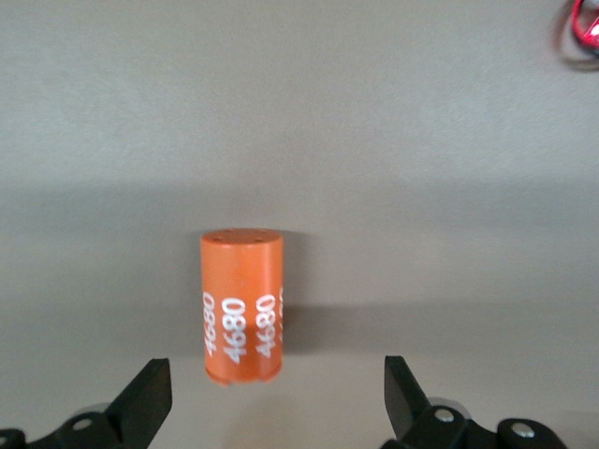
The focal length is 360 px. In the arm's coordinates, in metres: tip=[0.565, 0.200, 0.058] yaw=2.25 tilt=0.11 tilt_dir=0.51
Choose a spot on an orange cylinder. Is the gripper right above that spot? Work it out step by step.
Orange cylinder: pixel (241, 259)
Spot straight below the gripper: (285, 323)
Offset right in the picture ≈ -0.019 m
Offset up in the picture ≈ 0.043 m
Picture right, in the arm's axes = (cos(yaw), sin(yaw)) = (cos(2.25), sin(2.25)) = (-0.628, 0.778)
Picture up, in the arm's axes = (-sin(yaw), cos(yaw)) = (-0.778, -0.628)
Move = offset right · picture right + offset up · picture up = -0.019 · (-0.628, 0.778) + 0.043 · (-0.778, -0.628) = (-0.022, -0.042) m
Target = tip + move = (0.565, 0.200) + (-0.022, -0.042) = (0.543, 0.158) m
Length of the move = √((-0.022)² + (-0.042)²) = 0.047 m
Lined up (within 0.02 m)? 0.047 ≥ 0.02, so no
